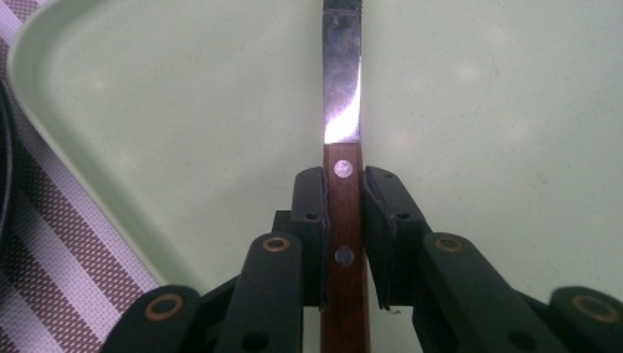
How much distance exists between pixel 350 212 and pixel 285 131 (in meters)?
0.058

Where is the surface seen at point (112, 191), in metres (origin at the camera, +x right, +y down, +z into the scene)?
(-0.079, 0.006, 0.125)

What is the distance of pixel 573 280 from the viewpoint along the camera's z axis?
4.89 inches

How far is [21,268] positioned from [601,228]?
0.233 m

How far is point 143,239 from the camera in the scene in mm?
118

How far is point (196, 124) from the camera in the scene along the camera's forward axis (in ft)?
0.449

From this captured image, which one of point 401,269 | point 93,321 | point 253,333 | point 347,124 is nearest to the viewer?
point 253,333

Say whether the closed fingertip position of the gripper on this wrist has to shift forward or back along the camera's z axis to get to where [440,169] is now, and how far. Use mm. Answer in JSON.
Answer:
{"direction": "forward", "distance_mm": 20}

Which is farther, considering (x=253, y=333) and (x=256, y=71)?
(x=256, y=71)

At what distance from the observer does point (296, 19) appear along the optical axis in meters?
0.149

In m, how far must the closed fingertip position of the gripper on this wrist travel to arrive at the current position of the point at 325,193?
0.023

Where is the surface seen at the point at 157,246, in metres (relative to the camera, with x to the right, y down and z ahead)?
(-0.058, 0.026, 0.120)

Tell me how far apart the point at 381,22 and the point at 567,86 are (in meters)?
0.089

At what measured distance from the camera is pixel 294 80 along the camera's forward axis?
14.2 cm

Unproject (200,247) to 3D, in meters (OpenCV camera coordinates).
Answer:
(-0.044, 0.028, 0.125)

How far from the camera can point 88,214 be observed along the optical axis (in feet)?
0.429

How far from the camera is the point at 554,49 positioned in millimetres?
147

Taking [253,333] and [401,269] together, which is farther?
[401,269]

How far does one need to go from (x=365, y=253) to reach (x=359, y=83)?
52 millimetres

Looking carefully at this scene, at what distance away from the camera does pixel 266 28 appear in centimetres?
14.8

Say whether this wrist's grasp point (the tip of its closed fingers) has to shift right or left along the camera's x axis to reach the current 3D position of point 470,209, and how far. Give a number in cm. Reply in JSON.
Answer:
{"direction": "right", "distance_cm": 5.5}

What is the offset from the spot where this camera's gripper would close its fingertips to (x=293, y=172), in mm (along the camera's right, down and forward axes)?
(-17, -9, 19)

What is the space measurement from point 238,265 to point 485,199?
0.103m

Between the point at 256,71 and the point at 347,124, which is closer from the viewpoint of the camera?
the point at 347,124

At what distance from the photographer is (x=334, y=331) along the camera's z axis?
0.085m

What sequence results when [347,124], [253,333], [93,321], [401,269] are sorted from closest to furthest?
1. [253,333]
2. [401,269]
3. [347,124]
4. [93,321]

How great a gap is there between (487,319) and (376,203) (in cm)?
3.9
